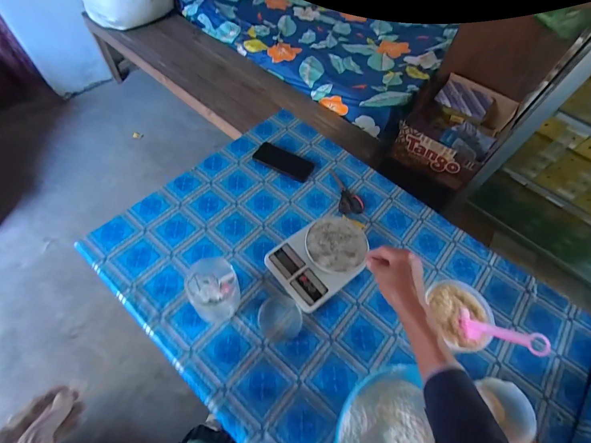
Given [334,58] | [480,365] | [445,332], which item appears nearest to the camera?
[445,332]

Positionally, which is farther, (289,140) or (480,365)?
(289,140)

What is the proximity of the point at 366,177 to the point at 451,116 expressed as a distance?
0.706 meters

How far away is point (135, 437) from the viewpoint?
107.4 centimetres

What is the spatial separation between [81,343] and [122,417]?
327mm

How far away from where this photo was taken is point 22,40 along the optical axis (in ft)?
5.025

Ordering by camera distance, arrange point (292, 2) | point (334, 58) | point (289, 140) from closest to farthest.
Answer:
1. point (289, 140)
2. point (334, 58)
3. point (292, 2)

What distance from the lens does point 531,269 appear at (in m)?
1.335

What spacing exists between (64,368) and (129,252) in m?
0.860

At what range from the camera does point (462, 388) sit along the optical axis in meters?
0.321

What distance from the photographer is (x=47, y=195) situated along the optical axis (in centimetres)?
137.4

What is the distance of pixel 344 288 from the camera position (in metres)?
0.664

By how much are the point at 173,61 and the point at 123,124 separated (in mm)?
466

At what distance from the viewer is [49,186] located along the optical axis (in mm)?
1376

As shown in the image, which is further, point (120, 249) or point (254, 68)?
point (254, 68)

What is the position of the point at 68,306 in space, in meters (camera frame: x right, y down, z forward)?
(-0.941, 0.351, 1.237)

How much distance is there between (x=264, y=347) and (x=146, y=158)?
134.5 cm

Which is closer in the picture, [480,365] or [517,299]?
[480,365]

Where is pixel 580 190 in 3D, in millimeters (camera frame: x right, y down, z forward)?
(1078, -116, 1130)

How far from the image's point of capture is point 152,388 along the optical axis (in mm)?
1155

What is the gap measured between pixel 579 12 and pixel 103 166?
1.921m

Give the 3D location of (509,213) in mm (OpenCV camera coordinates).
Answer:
(971, -35, 1355)

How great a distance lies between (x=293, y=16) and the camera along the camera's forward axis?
5.290 feet
